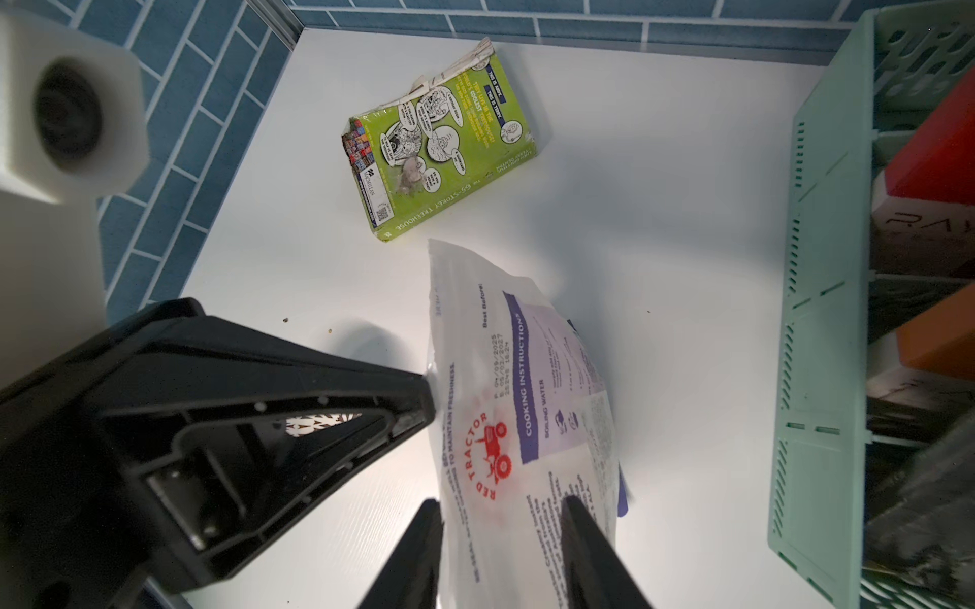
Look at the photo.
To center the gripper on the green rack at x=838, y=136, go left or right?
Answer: right
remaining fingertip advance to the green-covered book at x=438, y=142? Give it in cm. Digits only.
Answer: 33.5
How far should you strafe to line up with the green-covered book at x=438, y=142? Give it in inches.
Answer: 2.4 left
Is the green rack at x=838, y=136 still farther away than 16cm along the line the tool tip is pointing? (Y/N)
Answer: Y
